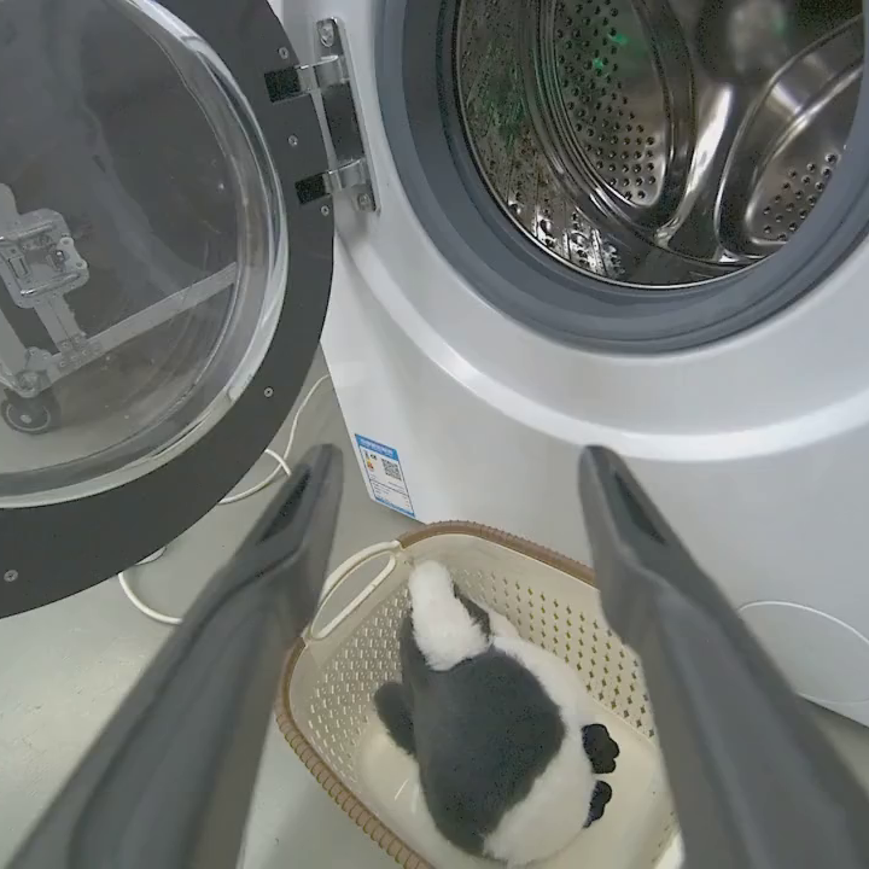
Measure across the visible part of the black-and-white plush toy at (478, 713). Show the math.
Actual size ≈ 14.0 cm
Opposite edges: (409, 753), (565, 664)
Size in the image = √((565 - 409)² + (753 - 664)²) = 180 px
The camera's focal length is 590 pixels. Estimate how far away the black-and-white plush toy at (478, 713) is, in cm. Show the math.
Depth = focal length · actual size / size in the image = 590 · 14.0 / 180 = 45.9 cm
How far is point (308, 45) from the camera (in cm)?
44.9
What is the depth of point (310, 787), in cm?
53.0
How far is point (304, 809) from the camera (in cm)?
51.6
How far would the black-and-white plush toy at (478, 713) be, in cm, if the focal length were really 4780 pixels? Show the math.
Depth = focal length · actual size / size in the image = 4780 · 14.0 / 180 = 371.8 cm
